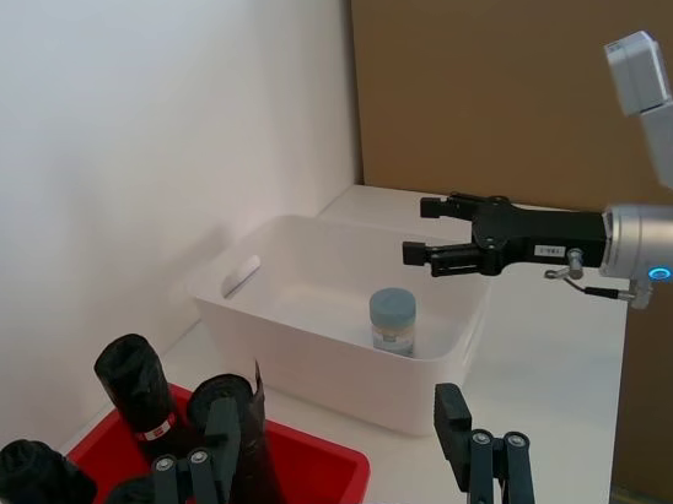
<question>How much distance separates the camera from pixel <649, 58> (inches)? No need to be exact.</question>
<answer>12</answer>
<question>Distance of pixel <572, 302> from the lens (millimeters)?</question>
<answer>614</answer>
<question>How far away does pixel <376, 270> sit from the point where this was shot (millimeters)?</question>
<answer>618</answer>
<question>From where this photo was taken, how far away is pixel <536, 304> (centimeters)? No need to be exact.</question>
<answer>62</answer>
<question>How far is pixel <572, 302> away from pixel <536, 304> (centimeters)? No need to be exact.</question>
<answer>4</answer>
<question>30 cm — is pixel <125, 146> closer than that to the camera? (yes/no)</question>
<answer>no</answer>
